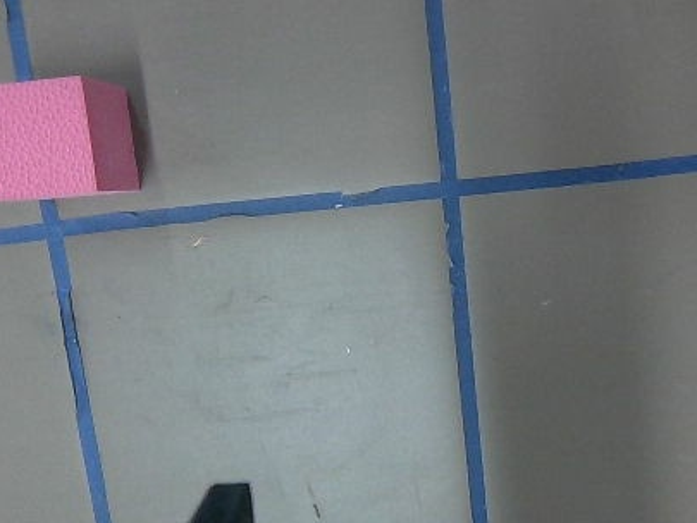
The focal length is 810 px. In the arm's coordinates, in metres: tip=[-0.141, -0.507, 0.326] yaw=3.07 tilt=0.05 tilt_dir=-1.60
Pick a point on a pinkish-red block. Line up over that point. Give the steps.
Pinkish-red block: pixel (54, 138)
Where the gripper would land: (470, 281)
Gap right in the image ≈ -0.215 m
Gap up in the image ≈ 0.085 m
Image right, in the arm's axes = (cos(yaw), sin(yaw)) = (cos(3.07), sin(3.07)) = (-0.997, 0.072)
Image up, in the arm's axes = (-sin(yaw), cos(yaw)) = (-0.072, -0.997)
Move = gap right · image right + gap up · image up = -0.215 · (-0.997, 0.072) + 0.085 · (-0.072, -0.997) = (0.208, -0.100) m
Target = tip + move = (-0.141, -0.507) + (0.208, -0.100) = (0.067, -0.607) m
Length of the move = √(0.208² + (-0.100)²) = 0.231 m
Lined up to begin with (within 0.02 m)? 0.231 ≥ 0.02, so no
